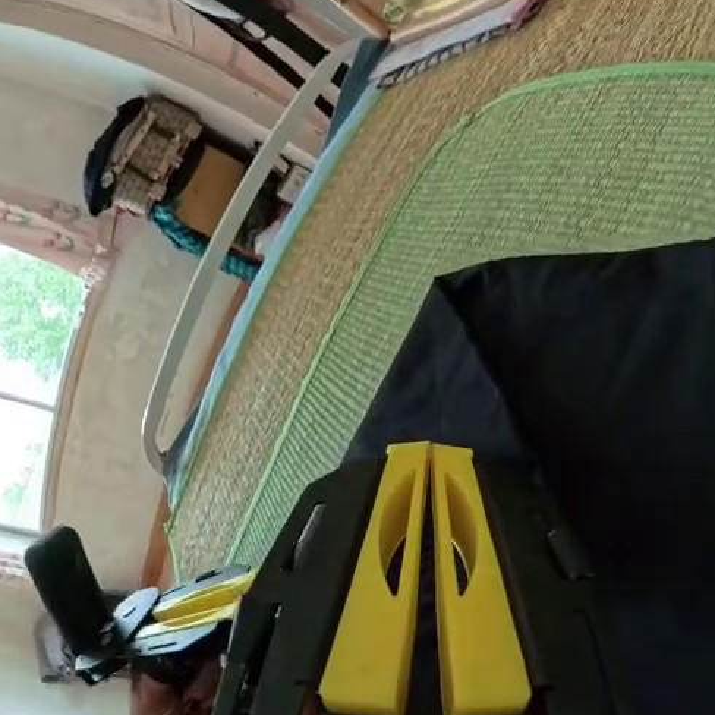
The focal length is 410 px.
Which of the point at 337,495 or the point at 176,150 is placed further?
the point at 176,150

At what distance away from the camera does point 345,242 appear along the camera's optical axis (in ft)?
1.776

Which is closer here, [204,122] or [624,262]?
[624,262]

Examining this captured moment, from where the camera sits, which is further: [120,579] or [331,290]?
[120,579]

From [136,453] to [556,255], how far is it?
11.541ft

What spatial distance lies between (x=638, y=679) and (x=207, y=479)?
66.8cm

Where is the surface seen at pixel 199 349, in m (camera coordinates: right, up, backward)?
(-1.239, 0.102, -3.180)

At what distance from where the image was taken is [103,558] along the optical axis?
3.188 m

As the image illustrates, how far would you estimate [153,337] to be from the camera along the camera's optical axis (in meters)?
2.909

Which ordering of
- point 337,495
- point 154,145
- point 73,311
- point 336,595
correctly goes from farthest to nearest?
point 73,311 → point 154,145 → point 337,495 → point 336,595

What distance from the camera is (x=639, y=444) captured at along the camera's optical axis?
163mm

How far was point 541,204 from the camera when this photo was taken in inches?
10.99

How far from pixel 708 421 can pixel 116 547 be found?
167.65 inches

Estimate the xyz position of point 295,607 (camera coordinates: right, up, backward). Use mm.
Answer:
(-13, -45, -66)

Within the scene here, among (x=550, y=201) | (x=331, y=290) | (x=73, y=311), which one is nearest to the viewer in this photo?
(x=550, y=201)

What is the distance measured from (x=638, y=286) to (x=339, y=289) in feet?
1.160

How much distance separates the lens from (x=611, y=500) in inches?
6.42

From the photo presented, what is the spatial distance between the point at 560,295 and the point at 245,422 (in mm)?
481

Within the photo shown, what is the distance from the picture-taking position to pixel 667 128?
0.690 feet

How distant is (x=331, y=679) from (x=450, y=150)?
1.569 ft

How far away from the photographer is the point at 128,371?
2917mm

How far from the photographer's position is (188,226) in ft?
7.166

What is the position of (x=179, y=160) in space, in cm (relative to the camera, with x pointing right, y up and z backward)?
(-89.7, 101.0, -191.4)
